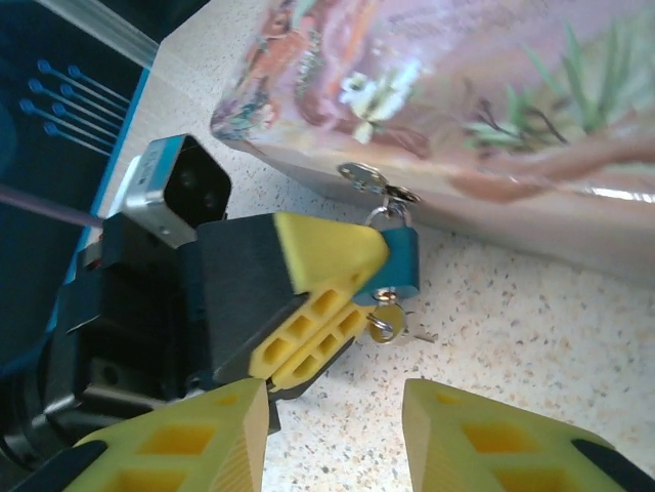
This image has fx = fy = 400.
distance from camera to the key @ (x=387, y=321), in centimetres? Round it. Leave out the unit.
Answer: 14
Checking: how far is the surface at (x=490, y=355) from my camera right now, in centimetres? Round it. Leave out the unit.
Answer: 17
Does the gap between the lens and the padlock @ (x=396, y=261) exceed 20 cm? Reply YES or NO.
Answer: NO.
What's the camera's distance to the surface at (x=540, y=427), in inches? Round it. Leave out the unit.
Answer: 3
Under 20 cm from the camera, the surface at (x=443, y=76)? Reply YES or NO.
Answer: YES.
